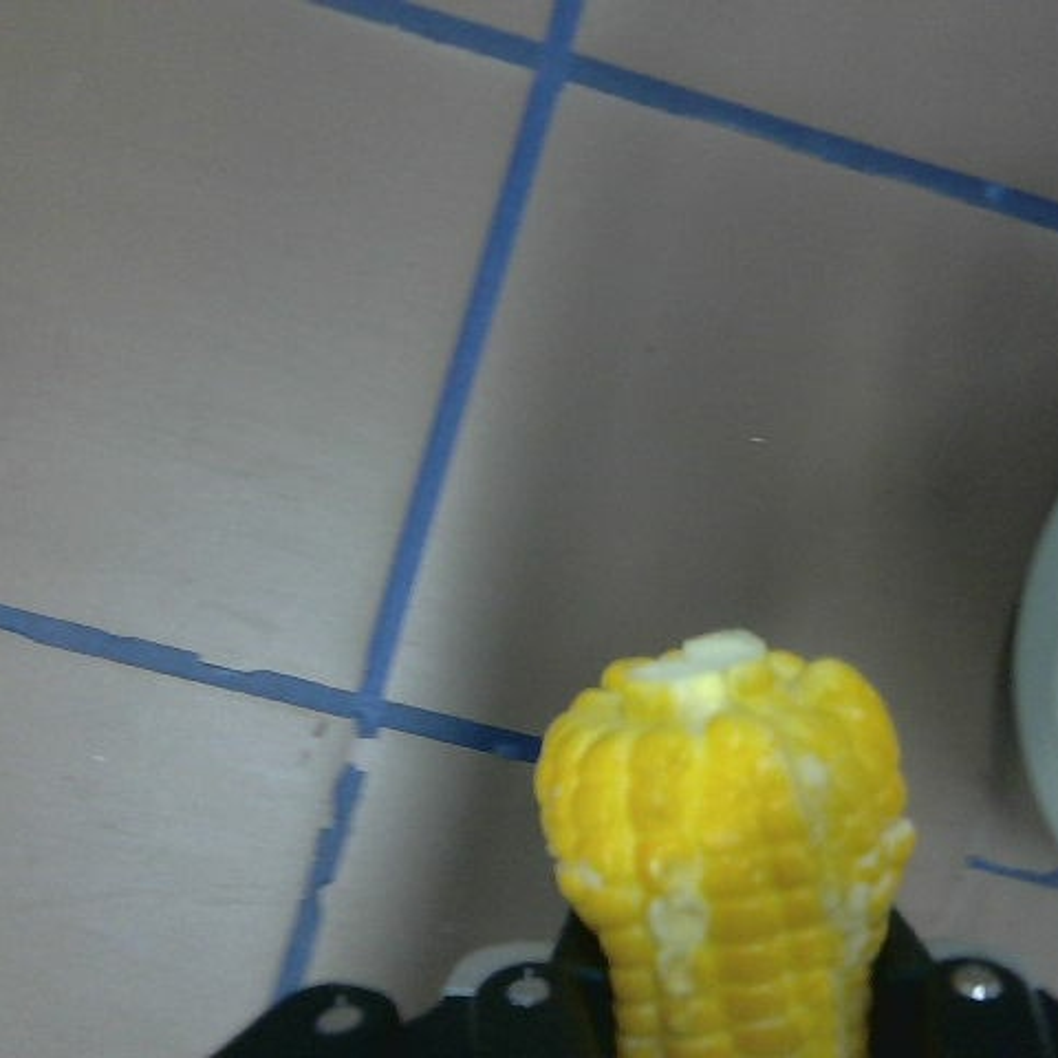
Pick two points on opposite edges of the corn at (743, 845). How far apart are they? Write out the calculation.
Actual size ≈ 4.3 cm
Edge pixels: (549, 845), (911, 845)
Size in pixels = 911 − 549 = 362 px
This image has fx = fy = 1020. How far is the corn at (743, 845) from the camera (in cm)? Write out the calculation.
Distance from the camera = focal length × actual size / size in pixels = 1020 × 4.3 / 362 = 12.1 cm
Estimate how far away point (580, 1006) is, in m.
0.109
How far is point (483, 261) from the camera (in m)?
0.361
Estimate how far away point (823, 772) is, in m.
0.116
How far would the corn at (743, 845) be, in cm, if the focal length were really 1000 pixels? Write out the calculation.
Distance from the camera = focal length × actual size / size in pixels = 1000 × 4.3 / 362 = 11.9 cm
